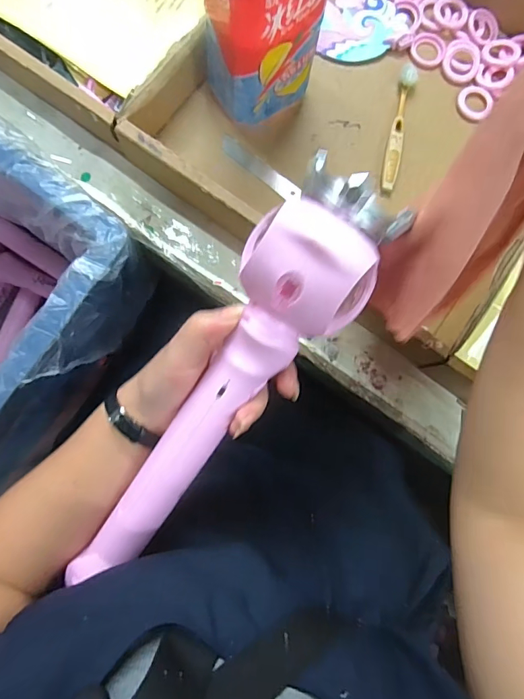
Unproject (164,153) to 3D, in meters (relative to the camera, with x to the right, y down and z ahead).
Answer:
(-0.083, -0.165, 0.357)

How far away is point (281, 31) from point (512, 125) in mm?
194

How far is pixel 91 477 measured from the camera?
313mm

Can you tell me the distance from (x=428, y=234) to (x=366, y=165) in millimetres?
188

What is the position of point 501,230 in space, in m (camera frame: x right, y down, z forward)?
(0.164, -0.081, 0.291)

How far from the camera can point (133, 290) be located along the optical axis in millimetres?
486

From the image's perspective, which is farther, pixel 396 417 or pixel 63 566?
pixel 396 417

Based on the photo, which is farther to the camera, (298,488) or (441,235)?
(298,488)

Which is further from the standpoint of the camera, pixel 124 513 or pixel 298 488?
pixel 298 488

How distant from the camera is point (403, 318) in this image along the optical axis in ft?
1.00

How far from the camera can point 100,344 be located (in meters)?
0.43

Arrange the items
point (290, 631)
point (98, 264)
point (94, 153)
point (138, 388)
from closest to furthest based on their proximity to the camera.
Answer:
point (290, 631) < point (138, 388) < point (98, 264) < point (94, 153)

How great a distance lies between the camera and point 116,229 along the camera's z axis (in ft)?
1.24

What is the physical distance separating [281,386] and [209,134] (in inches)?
11.05

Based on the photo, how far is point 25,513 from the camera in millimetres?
316

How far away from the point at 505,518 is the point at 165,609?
0.22 meters

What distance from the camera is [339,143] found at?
431 mm

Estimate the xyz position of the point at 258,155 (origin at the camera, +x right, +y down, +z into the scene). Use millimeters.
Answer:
(-3, -191, 418)

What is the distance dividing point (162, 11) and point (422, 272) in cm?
36.0

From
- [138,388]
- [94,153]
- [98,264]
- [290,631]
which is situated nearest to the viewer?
[290,631]

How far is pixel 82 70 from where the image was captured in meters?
0.38

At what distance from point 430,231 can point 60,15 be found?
38.3 cm

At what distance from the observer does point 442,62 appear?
0.44 m
